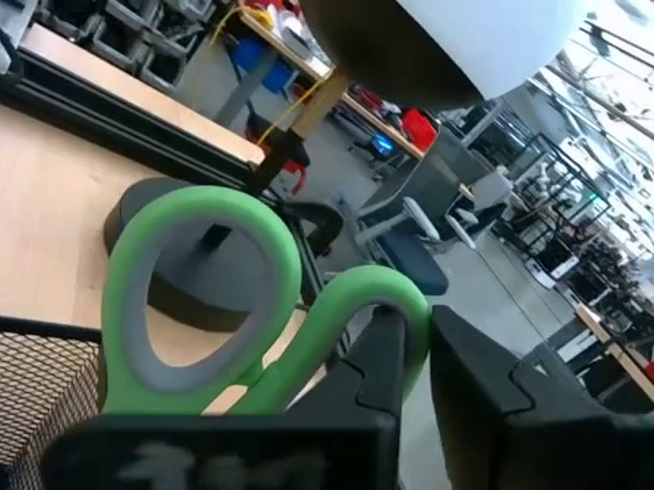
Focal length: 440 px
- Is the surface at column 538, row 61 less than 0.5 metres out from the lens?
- Yes
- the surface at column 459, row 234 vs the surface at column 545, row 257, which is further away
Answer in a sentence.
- It's the surface at column 545, row 257.
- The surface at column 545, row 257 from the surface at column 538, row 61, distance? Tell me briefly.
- ~4.91 metres
